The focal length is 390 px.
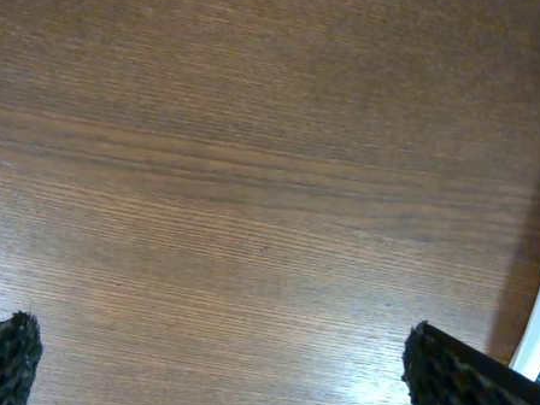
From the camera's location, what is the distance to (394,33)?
8.17 inches

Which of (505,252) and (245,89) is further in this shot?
(505,252)

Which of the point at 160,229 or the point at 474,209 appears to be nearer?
the point at 160,229

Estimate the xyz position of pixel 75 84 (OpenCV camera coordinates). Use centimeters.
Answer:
(-9.8, -5.9, 18.8)

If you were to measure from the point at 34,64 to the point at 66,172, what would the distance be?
0.183ft

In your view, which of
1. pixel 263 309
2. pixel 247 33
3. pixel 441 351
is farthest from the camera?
pixel 263 309

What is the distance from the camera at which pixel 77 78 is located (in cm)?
18.7

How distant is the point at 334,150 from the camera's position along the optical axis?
21.3 centimetres

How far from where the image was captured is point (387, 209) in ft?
0.733

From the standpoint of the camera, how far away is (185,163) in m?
0.203

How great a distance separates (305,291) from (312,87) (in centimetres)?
11.1

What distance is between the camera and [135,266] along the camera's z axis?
0.682 ft

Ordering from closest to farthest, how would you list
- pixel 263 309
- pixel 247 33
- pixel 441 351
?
pixel 441 351
pixel 247 33
pixel 263 309

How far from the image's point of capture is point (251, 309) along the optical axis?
8.74 inches

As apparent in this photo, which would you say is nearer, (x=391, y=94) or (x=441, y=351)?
(x=441, y=351)

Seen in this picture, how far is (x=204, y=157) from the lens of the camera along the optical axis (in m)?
0.204

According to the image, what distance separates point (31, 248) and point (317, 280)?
158 millimetres

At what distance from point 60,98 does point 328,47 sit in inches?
5.45

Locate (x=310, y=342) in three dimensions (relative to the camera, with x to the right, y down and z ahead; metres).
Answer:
(0.023, 0.082, 0.231)

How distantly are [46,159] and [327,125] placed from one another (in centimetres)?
14.7

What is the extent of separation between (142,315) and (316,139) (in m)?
0.136

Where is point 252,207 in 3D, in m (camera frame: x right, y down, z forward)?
(-0.010, 0.003, 0.212)

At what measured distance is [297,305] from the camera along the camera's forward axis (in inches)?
8.88
